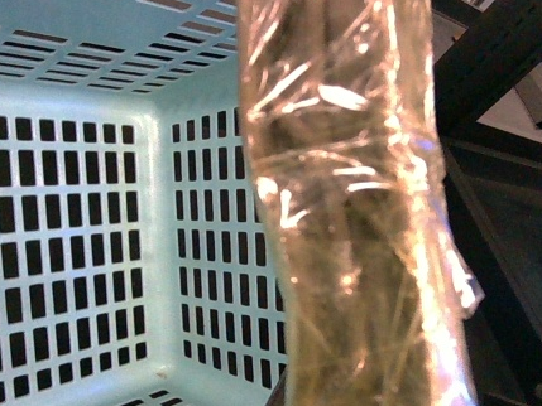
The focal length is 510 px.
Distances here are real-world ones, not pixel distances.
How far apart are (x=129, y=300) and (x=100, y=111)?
0.13 m

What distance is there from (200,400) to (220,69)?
0.703 feet

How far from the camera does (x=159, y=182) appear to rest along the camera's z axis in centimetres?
36.2

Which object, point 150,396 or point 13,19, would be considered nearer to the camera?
point 13,19

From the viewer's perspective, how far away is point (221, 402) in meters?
0.33

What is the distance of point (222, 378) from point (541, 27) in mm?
863

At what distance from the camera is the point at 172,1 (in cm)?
21.8

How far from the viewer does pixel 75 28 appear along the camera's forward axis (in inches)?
9.21

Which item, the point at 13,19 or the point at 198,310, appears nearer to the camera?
the point at 13,19

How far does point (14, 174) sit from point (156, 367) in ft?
0.53

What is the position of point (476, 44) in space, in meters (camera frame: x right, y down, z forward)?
(0.370, -0.284, 0.904)

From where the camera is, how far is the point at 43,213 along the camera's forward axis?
1.028ft

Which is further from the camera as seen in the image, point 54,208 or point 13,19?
point 54,208

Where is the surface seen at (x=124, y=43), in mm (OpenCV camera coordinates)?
(-68, -74, 242)

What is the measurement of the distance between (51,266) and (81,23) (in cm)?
16.4

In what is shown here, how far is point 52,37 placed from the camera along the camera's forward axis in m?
0.25

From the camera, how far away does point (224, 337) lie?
0.34m

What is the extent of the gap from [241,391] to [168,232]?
0.12 metres

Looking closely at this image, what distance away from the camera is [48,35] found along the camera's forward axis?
24.8cm

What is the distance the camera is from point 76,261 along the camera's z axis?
1.101ft

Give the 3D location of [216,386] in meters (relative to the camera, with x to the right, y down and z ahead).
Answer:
(-0.037, 0.126, 0.340)
